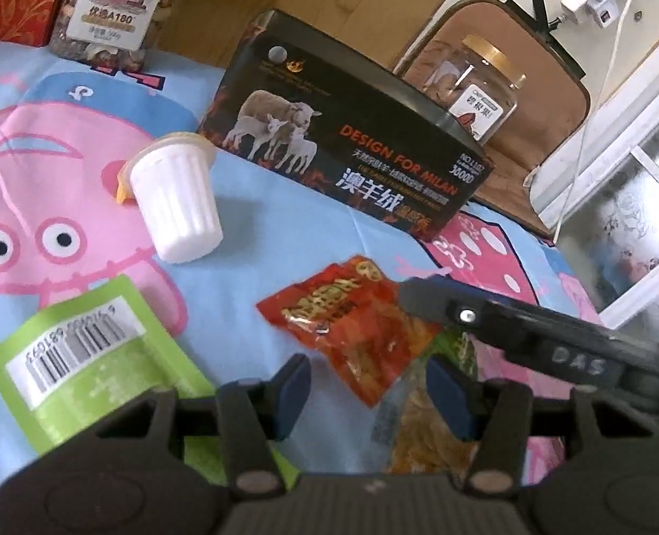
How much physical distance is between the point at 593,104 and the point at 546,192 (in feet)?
0.665

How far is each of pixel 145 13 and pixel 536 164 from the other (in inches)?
26.30

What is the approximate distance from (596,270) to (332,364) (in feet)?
2.162

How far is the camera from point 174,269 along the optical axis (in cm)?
16.4

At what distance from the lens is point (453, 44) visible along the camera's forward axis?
42.5cm

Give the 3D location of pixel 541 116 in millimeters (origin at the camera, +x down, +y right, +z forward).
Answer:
(-251, 339, 548)

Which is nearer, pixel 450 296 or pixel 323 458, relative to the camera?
pixel 323 458

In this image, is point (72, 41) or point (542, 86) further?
point (542, 86)

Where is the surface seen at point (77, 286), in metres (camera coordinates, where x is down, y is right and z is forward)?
(0.007, -0.098, 0.131)

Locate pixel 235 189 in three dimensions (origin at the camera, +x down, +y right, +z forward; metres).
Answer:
(-0.045, -0.056, 0.225)

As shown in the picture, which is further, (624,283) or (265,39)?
(624,283)

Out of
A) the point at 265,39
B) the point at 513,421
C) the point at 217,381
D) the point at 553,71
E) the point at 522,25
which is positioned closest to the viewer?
the point at 513,421

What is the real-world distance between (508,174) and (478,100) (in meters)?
0.273

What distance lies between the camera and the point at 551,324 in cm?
14.3

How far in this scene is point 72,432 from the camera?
0.300 feet

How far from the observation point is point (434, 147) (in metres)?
0.258

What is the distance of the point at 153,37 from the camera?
24.6 centimetres

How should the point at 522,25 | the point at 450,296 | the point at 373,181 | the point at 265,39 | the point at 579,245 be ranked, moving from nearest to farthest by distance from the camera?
the point at 450,296 → the point at 265,39 → the point at 373,181 → the point at 522,25 → the point at 579,245

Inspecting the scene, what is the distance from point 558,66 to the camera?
47.3 centimetres

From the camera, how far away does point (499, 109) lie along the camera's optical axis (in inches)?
15.76

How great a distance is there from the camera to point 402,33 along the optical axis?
42.3 cm

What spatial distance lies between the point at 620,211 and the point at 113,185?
76.0 cm

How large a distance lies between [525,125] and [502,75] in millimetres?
211
